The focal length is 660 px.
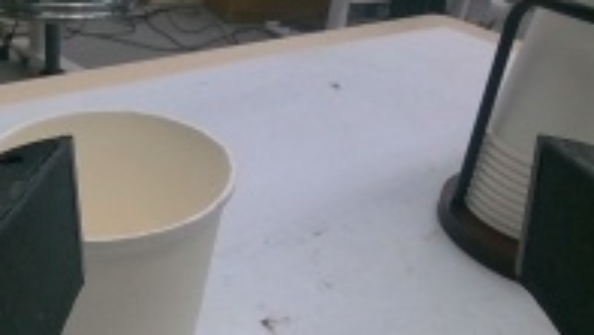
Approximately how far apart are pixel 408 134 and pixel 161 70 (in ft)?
0.628

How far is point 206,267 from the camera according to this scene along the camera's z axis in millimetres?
195

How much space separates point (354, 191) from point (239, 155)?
0.073m

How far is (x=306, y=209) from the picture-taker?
1.165 feet

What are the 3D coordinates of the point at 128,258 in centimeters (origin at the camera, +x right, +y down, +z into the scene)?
(-4.3, 2.3, 16.3)

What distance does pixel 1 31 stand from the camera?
6.866 ft

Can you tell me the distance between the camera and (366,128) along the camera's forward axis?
1.518 ft

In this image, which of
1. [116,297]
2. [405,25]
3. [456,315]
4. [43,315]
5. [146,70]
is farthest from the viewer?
[405,25]

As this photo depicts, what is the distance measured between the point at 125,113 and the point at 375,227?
176mm

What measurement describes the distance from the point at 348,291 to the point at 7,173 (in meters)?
0.231

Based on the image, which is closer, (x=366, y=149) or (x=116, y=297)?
(x=116, y=297)

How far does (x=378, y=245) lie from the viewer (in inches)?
13.21

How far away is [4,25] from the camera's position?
6.951 ft

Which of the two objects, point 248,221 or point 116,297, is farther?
point 248,221

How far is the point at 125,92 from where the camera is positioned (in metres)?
0.452

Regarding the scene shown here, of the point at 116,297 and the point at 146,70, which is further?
the point at 146,70

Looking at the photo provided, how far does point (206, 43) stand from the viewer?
2471mm

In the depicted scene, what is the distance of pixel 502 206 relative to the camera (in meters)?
0.340

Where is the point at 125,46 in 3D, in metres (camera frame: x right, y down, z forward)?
(-0.622, -0.434, 2.320)

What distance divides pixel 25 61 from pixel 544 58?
78.64 inches

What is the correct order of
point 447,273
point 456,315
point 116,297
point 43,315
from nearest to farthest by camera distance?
point 43,315 → point 116,297 → point 456,315 → point 447,273

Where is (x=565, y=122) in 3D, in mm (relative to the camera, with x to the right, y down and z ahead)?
(123, -21, 312)
